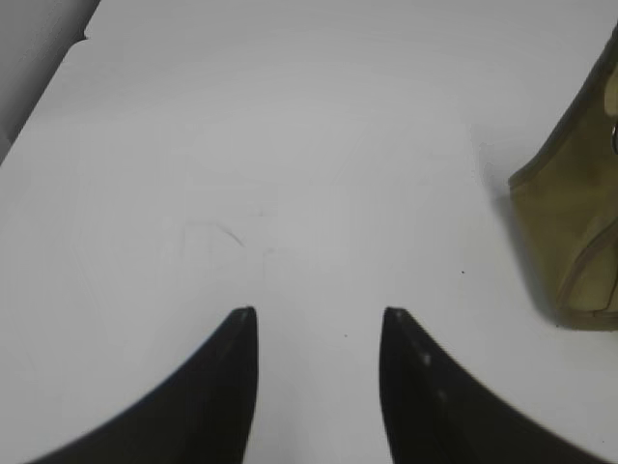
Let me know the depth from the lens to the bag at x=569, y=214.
15 in.
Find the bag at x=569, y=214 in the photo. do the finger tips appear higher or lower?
Lower.
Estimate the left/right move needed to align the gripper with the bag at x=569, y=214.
Right by 8 in.
